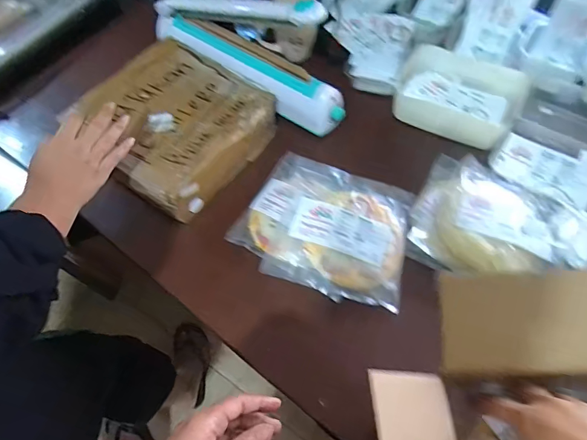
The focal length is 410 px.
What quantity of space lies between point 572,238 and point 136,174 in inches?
25.68

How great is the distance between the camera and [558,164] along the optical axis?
0.661 meters

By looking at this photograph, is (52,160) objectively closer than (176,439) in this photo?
No

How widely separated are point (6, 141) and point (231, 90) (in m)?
0.502

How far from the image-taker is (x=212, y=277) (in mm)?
653

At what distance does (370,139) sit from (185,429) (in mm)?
587

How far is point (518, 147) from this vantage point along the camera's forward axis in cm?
68.5

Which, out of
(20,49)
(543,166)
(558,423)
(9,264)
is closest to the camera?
(558,423)

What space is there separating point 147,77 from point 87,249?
2.444 feet

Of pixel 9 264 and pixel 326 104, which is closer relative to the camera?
pixel 9 264

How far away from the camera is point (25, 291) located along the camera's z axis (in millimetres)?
370

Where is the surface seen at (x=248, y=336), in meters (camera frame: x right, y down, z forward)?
(-0.067, 0.176, 0.614)

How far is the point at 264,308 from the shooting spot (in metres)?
0.644

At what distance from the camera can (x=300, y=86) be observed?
2.321ft

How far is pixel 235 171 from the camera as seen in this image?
28.11 inches

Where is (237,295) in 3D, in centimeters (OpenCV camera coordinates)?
(-8.8, 12.0, 64.8)

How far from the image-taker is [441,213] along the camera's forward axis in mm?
623

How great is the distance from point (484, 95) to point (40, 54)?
2.949ft

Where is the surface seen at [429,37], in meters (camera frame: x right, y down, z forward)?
(0.254, -0.341, 0.762)

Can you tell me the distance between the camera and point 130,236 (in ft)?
2.096

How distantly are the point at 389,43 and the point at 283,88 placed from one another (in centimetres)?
22.4

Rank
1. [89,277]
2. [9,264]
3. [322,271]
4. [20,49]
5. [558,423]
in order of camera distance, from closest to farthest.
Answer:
1. [558,423]
2. [9,264]
3. [322,271]
4. [20,49]
5. [89,277]
